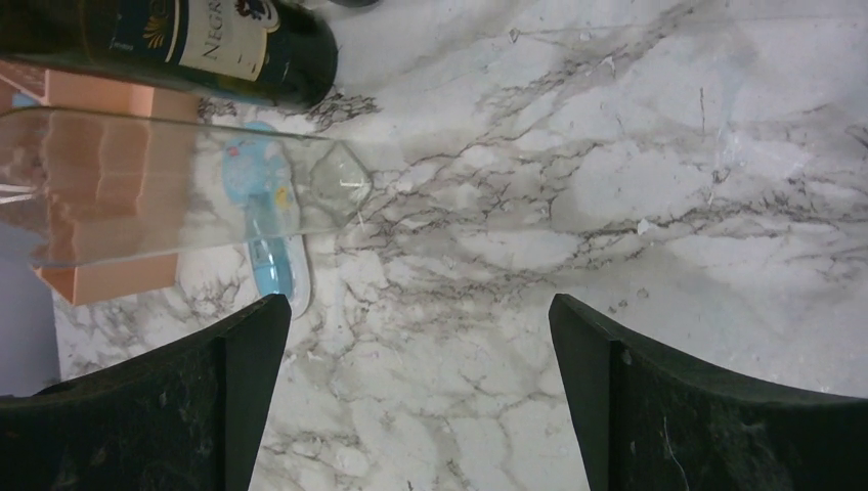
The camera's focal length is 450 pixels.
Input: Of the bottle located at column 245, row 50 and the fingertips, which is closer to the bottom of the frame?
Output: The fingertips.
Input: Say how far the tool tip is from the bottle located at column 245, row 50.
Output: Around 7.9 in.
